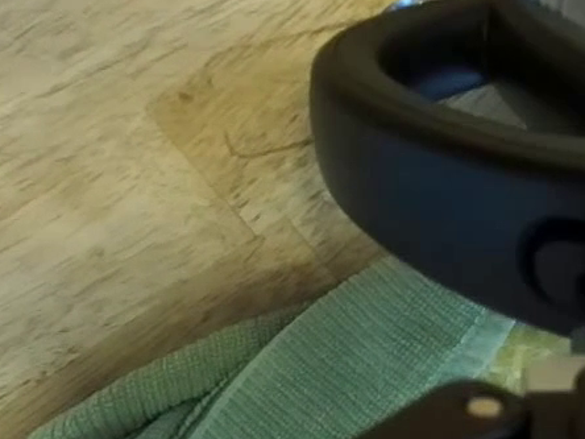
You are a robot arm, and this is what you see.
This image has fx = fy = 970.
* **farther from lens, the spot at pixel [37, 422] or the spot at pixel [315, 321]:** spot at pixel [37, 422]
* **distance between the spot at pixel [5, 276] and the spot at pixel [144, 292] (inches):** 1.9
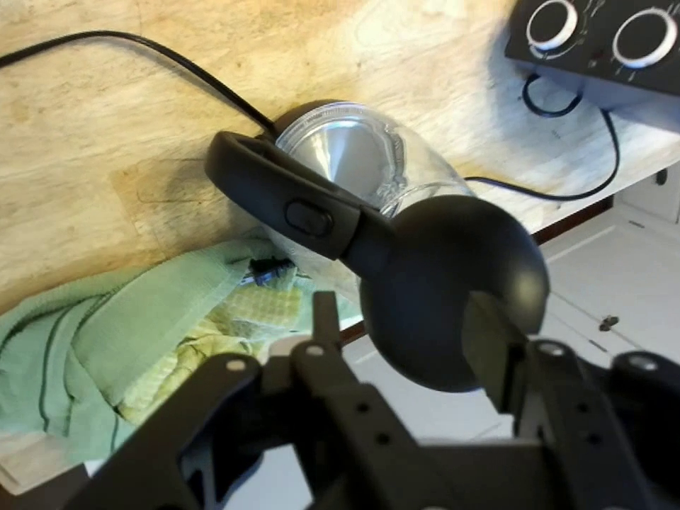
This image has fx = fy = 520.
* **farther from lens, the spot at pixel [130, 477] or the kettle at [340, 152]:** kettle at [340, 152]
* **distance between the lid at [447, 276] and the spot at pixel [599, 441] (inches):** 8.2
